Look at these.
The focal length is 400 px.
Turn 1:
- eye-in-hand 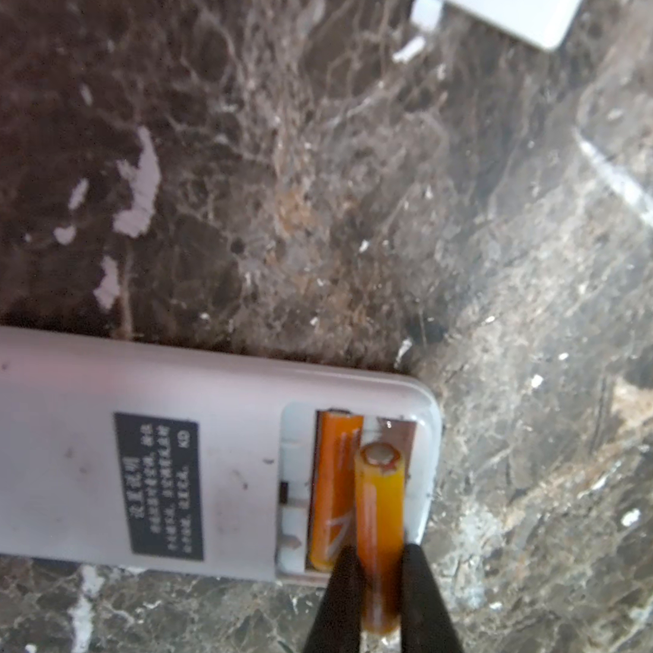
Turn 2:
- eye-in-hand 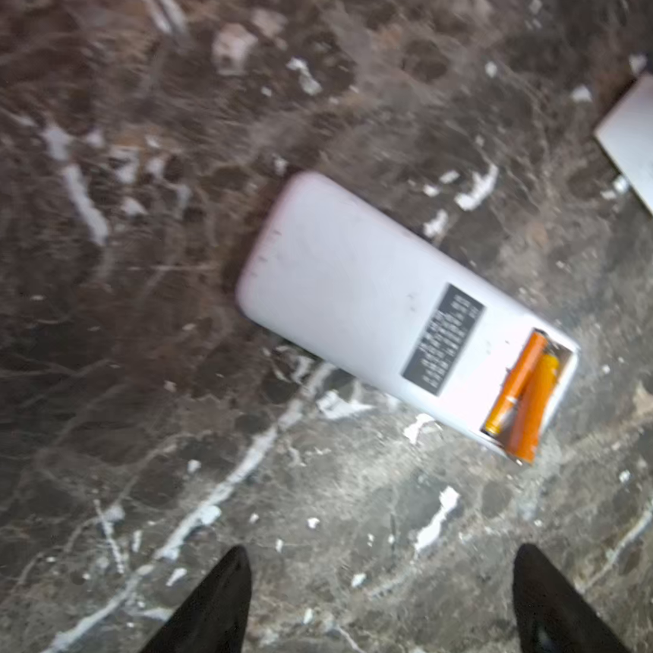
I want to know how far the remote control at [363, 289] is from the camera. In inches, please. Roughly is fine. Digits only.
6
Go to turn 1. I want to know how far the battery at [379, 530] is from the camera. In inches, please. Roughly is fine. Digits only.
3
